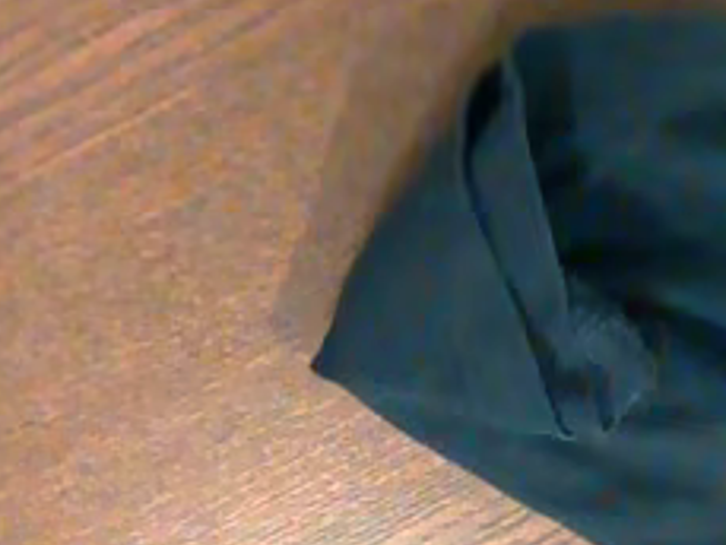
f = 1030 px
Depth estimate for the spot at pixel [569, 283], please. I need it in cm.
Around 25.3 centimetres.
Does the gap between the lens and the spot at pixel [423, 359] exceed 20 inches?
nope
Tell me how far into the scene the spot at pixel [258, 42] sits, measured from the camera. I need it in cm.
Maybe 28.3 centimetres.
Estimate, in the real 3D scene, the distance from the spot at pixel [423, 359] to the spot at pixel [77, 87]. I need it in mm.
Looks like 119 millimetres.
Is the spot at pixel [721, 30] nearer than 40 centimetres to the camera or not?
yep
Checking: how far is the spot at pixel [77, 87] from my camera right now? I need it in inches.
It's 11.7 inches away.
